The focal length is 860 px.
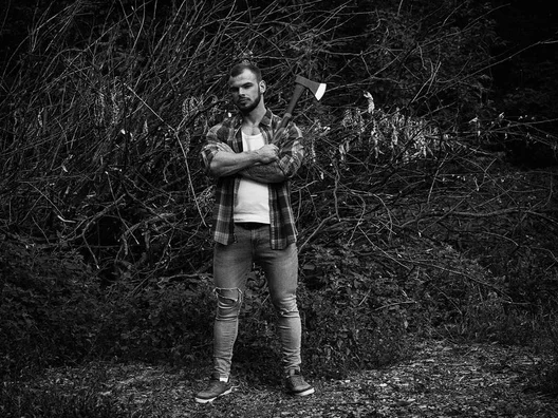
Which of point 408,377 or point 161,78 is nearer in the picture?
point 408,377

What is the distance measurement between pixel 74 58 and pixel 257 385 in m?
4.02

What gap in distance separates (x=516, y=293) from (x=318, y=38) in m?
3.62

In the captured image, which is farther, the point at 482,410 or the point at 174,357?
the point at 174,357

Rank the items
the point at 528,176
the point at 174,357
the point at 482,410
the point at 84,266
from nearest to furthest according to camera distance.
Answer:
1. the point at 482,410
2. the point at 174,357
3. the point at 84,266
4. the point at 528,176

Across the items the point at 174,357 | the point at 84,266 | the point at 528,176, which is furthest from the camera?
the point at 528,176

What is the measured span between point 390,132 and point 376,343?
266 cm

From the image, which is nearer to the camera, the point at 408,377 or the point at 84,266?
the point at 408,377

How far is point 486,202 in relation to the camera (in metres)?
8.23

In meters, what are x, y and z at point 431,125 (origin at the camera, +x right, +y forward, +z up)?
(1.55, 8.65, 0.85)

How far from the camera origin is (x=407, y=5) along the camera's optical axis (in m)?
11.5

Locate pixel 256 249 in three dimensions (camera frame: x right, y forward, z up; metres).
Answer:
(-0.13, 4.91, -0.23)

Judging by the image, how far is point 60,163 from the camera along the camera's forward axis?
7.85 m

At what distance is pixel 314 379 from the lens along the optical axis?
5.54 m

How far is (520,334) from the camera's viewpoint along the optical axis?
6.45m

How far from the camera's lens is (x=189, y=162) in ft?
26.0

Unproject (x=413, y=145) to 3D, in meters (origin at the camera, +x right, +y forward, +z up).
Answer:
(1.26, 7.99, 0.60)

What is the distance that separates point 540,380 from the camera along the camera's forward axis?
16.6ft

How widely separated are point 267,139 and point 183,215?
2.77 meters

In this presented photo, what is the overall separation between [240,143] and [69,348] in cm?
212

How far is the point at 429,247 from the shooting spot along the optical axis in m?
7.90

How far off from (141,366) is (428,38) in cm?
577

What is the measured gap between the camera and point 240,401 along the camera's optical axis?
5125 mm
